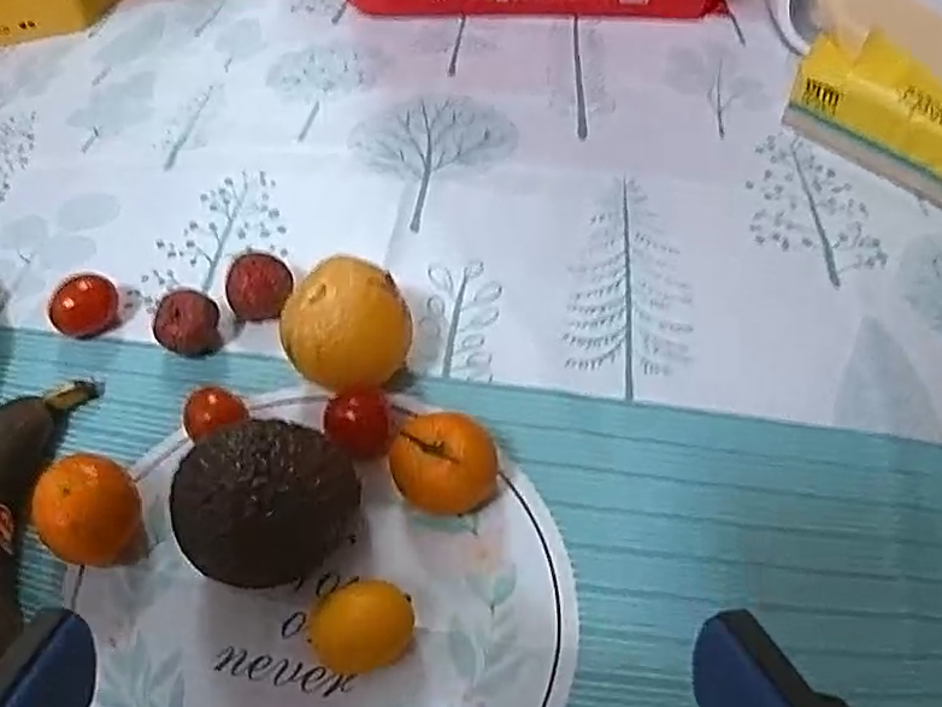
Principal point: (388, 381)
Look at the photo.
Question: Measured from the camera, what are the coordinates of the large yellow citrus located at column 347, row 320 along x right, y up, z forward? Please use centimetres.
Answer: (-1.8, 3.2, 28.3)

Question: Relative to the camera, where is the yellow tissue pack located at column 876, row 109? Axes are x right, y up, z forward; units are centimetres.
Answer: (28.5, 17.4, 34.3)

